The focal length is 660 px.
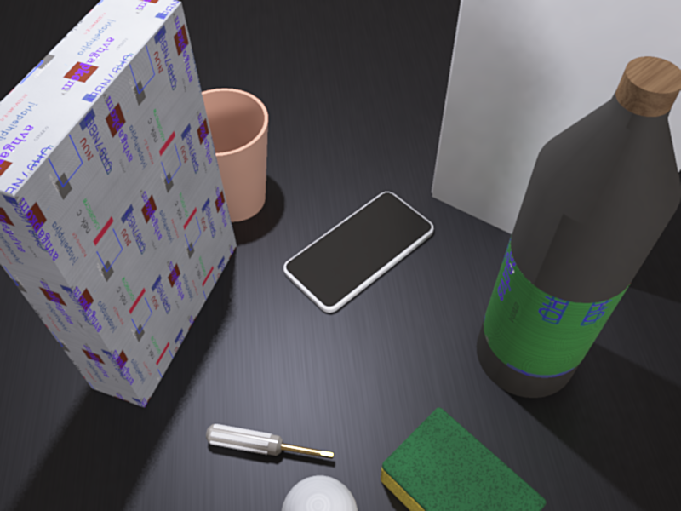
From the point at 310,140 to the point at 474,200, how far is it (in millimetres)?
206

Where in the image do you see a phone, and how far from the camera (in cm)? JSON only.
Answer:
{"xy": [357, 251], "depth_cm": 65.5}

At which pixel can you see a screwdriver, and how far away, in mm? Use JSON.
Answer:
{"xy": [256, 441], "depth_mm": 533}

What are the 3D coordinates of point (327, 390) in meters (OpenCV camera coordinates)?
(-0.012, 0.118, 0.577)

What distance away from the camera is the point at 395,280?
0.644 metres

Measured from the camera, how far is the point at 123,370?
1.684 feet

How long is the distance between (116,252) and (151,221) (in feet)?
0.147

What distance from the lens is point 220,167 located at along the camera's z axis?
60.7 cm

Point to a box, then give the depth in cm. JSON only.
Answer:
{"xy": [114, 194], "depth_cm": 43.4}

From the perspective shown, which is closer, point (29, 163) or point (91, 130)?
point (29, 163)

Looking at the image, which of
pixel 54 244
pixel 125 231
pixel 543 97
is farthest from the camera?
pixel 543 97

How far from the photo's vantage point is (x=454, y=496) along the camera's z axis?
1.598 feet

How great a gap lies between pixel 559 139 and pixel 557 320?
0.444 feet

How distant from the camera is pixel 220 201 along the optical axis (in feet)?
1.973

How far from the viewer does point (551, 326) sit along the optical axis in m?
0.476

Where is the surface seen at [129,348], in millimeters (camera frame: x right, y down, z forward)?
(-164, 73, 513)

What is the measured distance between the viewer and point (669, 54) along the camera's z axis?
455 millimetres

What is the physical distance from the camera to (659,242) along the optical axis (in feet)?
2.195

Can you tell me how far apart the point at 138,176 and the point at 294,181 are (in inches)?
11.09

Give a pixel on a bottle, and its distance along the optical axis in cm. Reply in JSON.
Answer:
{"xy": [583, 232], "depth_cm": 39.2}

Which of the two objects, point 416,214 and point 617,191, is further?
point 416,214
